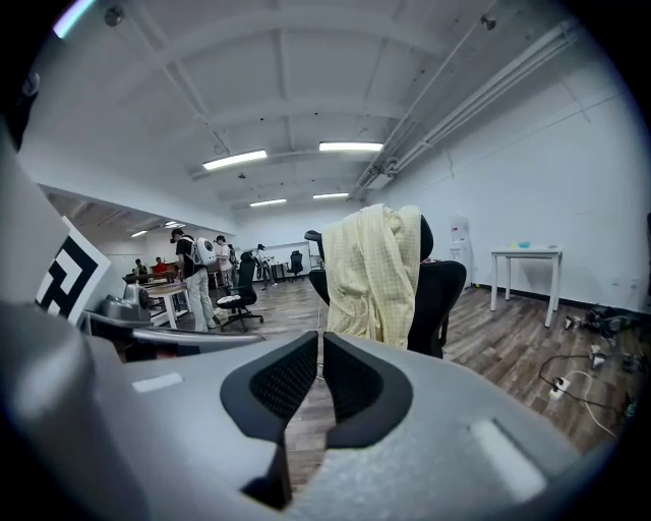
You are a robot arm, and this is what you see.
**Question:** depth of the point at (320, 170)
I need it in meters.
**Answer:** roughly 4.09 m

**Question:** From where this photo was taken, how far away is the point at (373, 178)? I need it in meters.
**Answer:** roughly 3.90 m

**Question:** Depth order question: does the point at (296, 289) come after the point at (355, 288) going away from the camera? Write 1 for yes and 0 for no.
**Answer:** 1

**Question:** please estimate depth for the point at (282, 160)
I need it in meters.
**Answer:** roughly 3.32 m

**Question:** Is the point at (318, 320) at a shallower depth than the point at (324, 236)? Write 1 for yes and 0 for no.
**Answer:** 0

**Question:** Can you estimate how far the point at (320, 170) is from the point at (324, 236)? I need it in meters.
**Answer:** roughly 4.54 m

